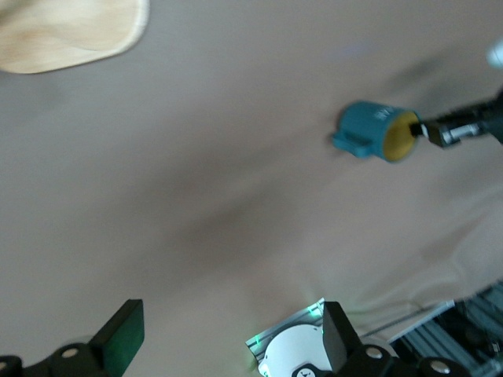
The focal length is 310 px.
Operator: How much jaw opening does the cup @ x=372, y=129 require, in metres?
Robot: 0.077 metres
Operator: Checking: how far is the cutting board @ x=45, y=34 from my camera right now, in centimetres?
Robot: 36.1 centimetres
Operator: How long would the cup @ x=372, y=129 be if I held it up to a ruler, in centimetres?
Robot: 11.8 centimetres
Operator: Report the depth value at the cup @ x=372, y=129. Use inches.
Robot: 17.3 inches
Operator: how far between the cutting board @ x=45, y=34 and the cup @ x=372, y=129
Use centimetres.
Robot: 43.9 centimetres
